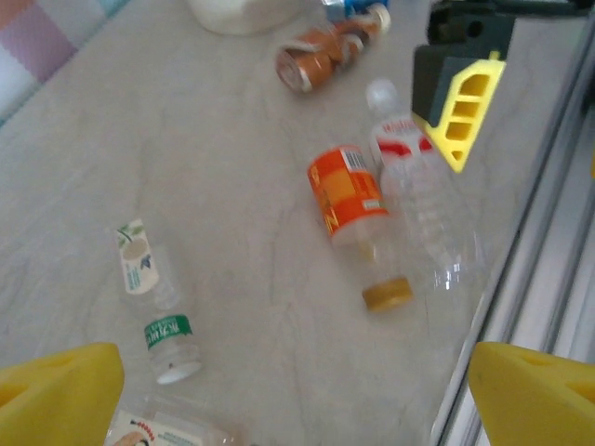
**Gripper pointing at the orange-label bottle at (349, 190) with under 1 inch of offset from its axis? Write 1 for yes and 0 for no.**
0

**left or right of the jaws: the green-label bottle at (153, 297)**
left

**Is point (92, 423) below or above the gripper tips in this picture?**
below

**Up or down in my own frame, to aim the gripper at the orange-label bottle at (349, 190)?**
down

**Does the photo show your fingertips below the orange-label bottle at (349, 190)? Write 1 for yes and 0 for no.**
1

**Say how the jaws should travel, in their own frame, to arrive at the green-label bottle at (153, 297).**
left by 12.2 cm, then down by 12.6 cm, then forward by 19.1 cm

